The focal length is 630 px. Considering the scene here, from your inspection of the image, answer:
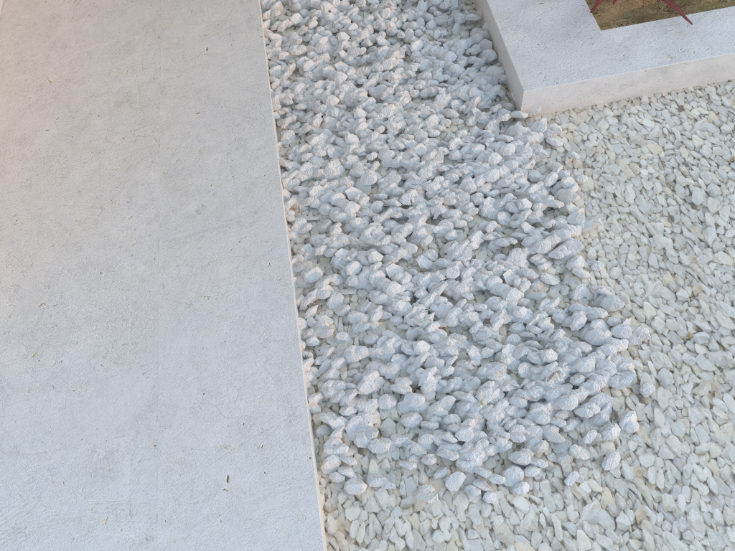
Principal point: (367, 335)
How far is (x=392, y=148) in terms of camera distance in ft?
6.94

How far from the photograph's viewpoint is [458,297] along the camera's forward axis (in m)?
1.82

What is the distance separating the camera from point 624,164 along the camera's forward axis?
2.02m

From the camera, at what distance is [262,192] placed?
6.68ft

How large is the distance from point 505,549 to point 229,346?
0.90m

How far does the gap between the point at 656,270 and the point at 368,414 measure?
93 centimetres

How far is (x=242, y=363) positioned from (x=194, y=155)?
0.83 meters

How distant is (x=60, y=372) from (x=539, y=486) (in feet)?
4.38

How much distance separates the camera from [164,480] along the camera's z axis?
1.61 meters

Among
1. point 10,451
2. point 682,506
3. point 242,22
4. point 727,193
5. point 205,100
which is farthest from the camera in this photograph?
point 242,22

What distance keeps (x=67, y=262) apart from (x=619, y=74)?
1.87 meters

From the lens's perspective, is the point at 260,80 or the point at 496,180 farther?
the point at 260,80

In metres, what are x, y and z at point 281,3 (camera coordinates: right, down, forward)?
(-0.34, -1.33, 2.53)

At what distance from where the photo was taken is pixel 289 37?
8.05 ft

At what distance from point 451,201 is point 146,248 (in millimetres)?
960

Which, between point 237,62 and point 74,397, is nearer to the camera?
point 74,397

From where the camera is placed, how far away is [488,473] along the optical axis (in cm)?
155

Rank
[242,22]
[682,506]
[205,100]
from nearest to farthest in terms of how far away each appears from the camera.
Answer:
[682,506] < [205,100] < [242,22]

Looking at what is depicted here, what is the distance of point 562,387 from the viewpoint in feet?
5.43

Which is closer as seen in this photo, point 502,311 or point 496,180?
point 502,311

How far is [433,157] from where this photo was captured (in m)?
2.08

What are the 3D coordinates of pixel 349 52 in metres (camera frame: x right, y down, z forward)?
(-0.07, -1.06, 2.37)

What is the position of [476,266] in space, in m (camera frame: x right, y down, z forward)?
(0.32, -0.20, 1.86)
